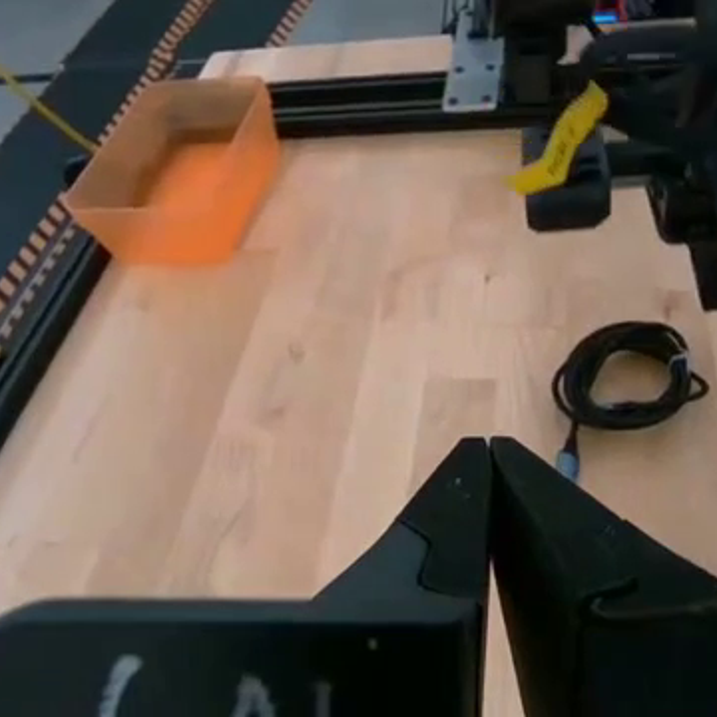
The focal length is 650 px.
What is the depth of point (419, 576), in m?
0.062
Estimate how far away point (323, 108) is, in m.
0.641
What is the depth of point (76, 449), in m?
0.444
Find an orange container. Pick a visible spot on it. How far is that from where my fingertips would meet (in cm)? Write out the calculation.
Where the fingertips would meet: pixel (485, 477), depth ≈ 11.0 cm
Orange container: pixel (166, 222), depth ≈ 49.7 cm
Ahead = object depth − fingertip depth = 49.7 − 11.0 = 38.7 cm
Right of the fingertips ≈ -21.1 cm
Down from the fingertips ≈ -12.9 cm
Straight-line distance = √(ahead² + right² + down²) = √(38.7² + (-21.1)² + (-12.9)²) = 45.9 cm
